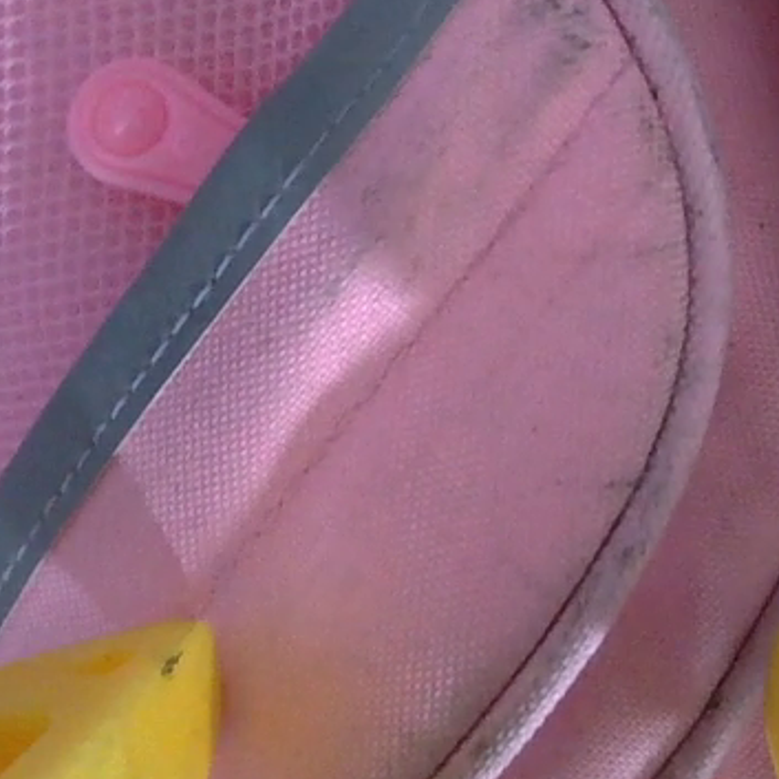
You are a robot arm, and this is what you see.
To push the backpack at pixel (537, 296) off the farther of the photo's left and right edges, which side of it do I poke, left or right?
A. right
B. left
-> A.
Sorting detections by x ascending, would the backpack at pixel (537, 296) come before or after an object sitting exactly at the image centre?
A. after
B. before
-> A.
